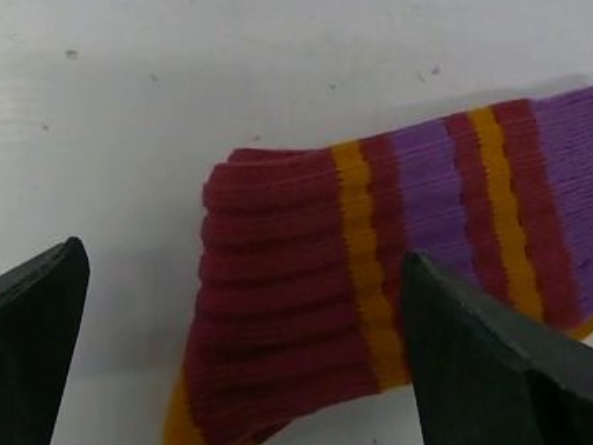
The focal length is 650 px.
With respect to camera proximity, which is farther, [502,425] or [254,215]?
[254,215]

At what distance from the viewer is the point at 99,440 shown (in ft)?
0.638

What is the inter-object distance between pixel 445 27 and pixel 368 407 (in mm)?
135

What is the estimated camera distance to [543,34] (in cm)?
24.6

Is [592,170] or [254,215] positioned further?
[592,170]

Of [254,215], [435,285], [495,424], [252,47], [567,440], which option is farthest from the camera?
[252,47]

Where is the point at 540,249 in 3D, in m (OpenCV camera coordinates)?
(0.079, 0.008, 0.216)

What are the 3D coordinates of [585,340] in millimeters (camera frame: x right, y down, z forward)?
(112, 45, 259)

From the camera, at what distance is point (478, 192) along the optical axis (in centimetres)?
20.9

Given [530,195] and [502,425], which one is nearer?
[502,425]

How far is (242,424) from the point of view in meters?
0.182

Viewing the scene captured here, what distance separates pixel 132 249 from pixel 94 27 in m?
0.067

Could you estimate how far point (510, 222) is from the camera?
212mm

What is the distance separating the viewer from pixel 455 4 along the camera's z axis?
0.232m

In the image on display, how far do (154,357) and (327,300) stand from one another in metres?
0.056

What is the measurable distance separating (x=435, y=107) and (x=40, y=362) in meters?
0.161

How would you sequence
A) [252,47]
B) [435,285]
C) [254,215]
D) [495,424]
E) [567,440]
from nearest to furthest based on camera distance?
[567,440]
[495,424]
[435,285]
[254,215]
[252,47]

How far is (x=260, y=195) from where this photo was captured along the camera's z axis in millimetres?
180

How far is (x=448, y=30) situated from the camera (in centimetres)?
23.2

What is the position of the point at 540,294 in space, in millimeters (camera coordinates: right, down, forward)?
(79, 23, 215)

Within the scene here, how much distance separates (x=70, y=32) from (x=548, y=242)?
0.539ft

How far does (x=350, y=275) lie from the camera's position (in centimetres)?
19.3

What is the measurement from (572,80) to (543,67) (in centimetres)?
1.4
